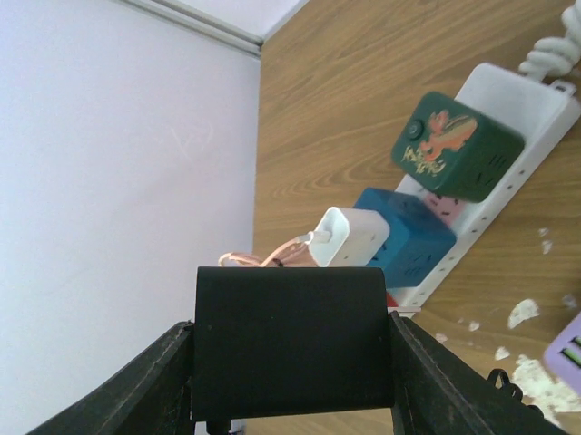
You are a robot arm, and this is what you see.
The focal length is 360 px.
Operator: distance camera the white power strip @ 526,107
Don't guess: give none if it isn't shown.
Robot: 0.241 m
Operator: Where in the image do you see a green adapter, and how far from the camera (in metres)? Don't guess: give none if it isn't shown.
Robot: 454,146, 0.221 m
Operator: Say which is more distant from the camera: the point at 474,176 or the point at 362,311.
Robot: the point at 474,176
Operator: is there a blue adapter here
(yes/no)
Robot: yes
